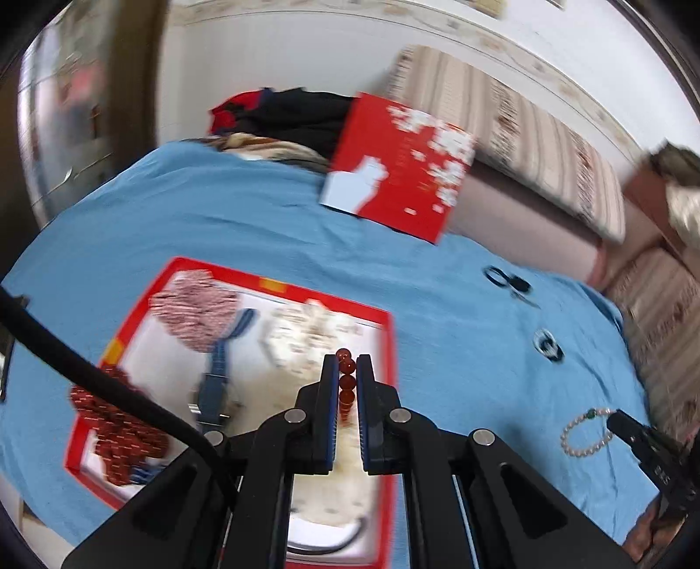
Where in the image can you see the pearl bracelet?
[586,431]

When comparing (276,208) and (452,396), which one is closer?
(452,396)

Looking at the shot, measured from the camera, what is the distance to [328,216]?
1.534ft

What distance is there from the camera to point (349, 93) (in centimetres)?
64.8

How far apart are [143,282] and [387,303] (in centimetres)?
31.3

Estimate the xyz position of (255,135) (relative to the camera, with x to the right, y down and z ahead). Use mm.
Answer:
(-240, -408, 578)

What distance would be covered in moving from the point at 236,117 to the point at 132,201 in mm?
419

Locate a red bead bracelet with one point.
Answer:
(345, 380)

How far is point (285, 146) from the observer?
535mm

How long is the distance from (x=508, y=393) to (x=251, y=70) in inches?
42.50

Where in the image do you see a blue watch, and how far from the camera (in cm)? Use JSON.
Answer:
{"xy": [214, 385], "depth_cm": 19.4}

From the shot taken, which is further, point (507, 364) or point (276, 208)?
point (276, 208)

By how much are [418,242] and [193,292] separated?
0.390 meters

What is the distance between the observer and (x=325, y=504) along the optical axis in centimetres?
14.3

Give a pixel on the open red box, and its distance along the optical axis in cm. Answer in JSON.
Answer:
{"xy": [390, 350], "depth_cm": 27.0}

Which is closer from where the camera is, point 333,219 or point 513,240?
point 333,219

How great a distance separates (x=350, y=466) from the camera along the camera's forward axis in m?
0.168

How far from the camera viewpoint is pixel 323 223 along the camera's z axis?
441 mm

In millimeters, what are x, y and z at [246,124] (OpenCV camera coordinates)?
(-273, -451, 578)

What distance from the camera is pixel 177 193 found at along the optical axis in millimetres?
402

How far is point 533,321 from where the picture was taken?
0.407 metres
